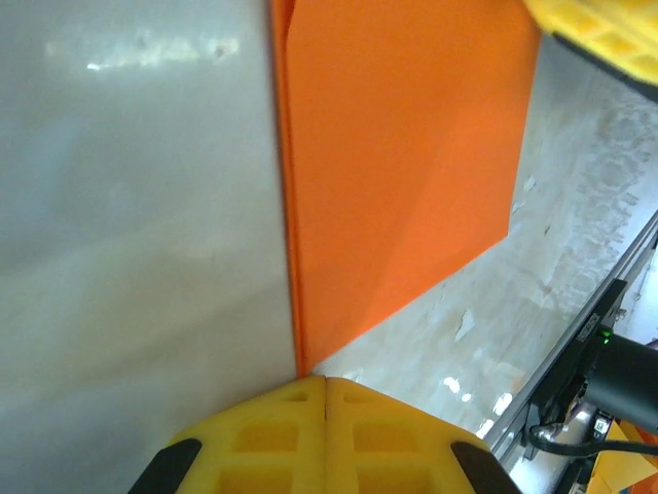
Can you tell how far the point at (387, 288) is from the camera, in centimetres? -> Roughly 10.2 cm.
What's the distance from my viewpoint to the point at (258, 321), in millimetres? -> Roughly 74 mm.
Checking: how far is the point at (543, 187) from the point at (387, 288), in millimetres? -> Roughly 98 mm.
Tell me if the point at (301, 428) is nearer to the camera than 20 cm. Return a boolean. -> True
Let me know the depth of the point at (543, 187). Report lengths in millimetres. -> Roughly 159 mm.
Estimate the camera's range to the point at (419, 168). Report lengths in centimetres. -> Roughly 9.5 cm.
